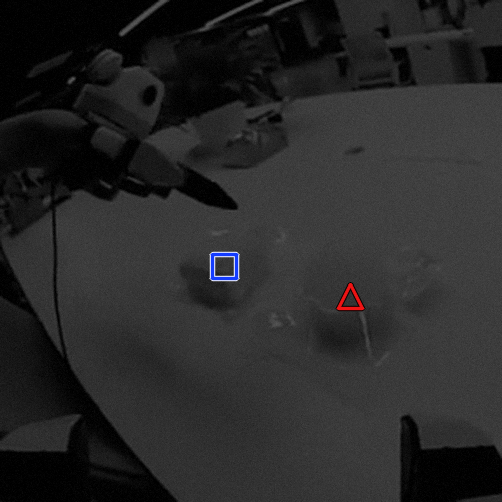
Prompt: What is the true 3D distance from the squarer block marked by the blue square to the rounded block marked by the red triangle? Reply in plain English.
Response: Approximately 5.8 inches.

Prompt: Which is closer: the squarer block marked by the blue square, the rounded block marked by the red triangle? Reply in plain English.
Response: The rounded block.

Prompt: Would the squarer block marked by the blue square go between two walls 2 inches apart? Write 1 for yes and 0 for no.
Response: 0

